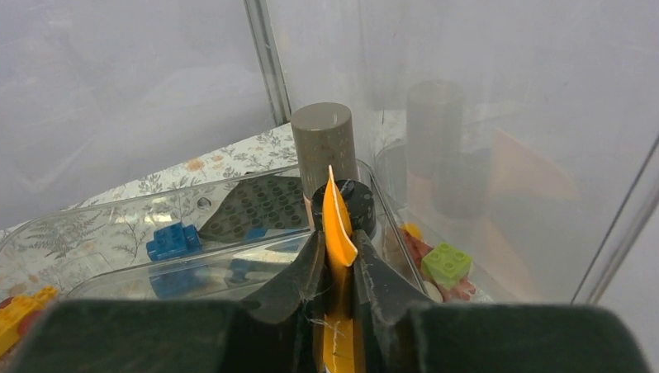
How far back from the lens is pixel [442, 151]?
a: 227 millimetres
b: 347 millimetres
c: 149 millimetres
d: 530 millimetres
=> b
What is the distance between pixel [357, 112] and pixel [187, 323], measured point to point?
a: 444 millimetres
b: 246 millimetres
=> a
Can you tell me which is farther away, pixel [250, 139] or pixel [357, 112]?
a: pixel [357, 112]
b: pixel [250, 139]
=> b
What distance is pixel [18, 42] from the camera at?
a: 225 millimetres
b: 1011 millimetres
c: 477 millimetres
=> c
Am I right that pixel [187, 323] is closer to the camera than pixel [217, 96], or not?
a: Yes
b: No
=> a
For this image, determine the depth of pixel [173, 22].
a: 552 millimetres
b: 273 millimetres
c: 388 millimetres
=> a
